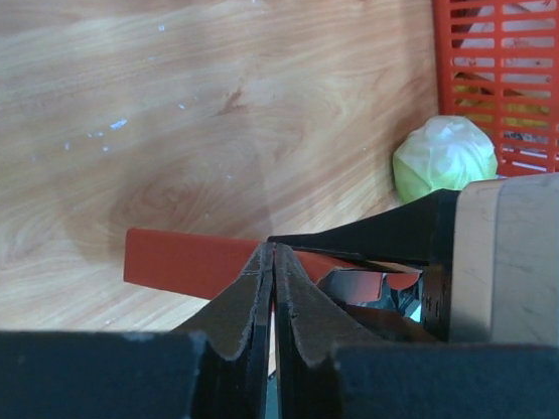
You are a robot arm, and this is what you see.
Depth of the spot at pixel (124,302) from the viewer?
It's about 0.227 meters away.

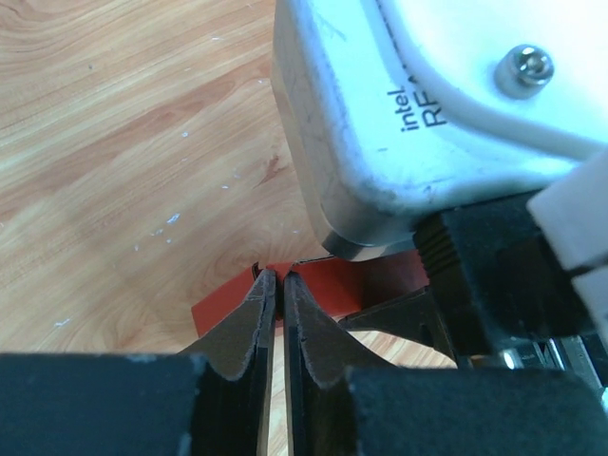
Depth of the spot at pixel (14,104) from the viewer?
It's about 0.209 meters away.

